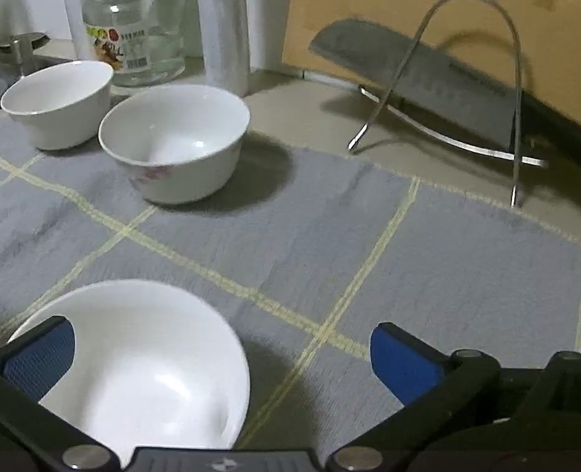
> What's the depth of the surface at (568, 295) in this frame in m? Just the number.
0.267
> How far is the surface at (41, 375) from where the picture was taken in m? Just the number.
0.098
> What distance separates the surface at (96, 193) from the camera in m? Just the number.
0.331
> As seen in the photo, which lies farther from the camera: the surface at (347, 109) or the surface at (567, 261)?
surface at (347, 109)
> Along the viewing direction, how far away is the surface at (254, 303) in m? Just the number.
0.264
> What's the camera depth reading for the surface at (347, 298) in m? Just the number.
0.269
